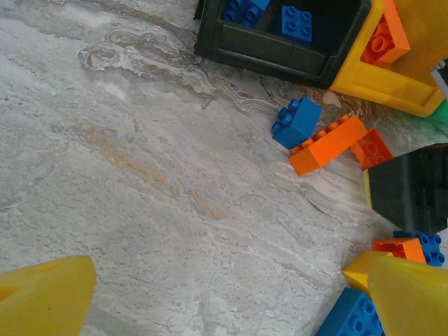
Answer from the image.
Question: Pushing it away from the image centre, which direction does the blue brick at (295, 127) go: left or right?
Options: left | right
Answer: right

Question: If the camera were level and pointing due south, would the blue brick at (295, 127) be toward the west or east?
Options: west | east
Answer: west

